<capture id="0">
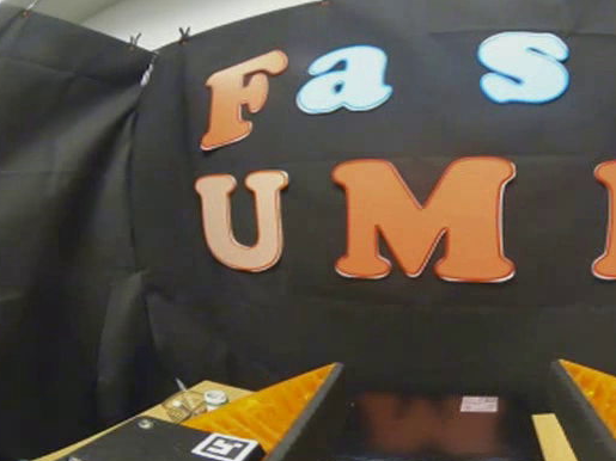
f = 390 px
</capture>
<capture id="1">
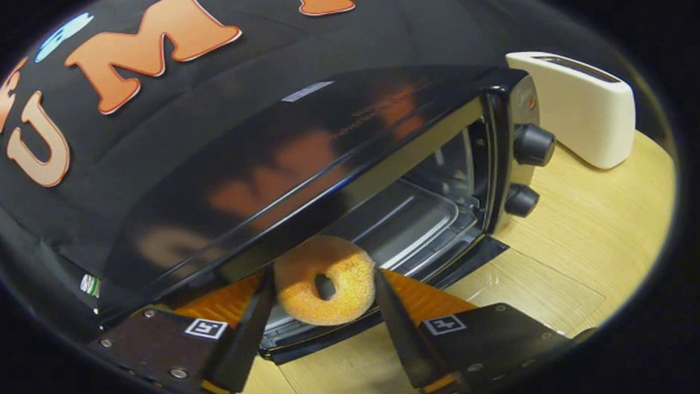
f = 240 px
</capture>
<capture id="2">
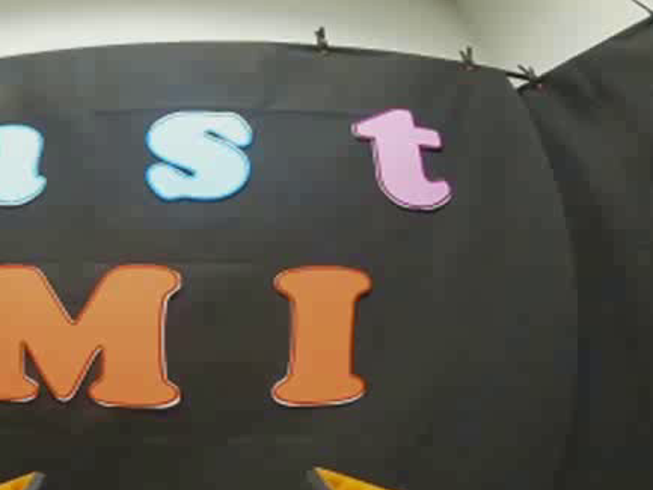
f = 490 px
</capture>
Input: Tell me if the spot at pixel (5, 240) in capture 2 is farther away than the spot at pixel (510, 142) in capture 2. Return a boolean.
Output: False
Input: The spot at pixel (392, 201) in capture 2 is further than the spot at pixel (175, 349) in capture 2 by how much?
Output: 167 millimetres, approximately.
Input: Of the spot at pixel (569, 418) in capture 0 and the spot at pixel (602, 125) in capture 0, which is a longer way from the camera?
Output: The more distant is the spot at pixel (602, 125) in capture 0.
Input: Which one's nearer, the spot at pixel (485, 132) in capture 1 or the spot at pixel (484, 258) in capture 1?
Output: The closer one is the spot at pixel (485, 132) in capture 1.
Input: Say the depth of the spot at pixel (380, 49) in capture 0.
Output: It's about 791 millimetres away.
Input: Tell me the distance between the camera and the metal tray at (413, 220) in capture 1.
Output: It's roughly 195 millimetres from the lens.
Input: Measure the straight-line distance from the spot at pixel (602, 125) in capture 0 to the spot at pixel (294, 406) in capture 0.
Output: Around 767 millimetres.
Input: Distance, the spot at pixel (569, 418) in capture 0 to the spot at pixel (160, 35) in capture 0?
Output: Somewhere around 1805 millimetres.
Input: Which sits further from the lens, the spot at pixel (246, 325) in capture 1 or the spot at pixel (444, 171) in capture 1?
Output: Looks like the spot at pixel (444, 171) in capture 1.
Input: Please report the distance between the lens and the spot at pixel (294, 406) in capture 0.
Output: Approximately 117 millimetres.
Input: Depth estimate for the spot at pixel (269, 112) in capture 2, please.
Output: Around 911 millimetres.
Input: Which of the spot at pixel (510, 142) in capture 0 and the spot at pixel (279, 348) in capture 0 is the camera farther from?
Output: The spot at pixel (279, 348) in capture 0 is deeper.
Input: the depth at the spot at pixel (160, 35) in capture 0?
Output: I'd say 1388 millimetres.
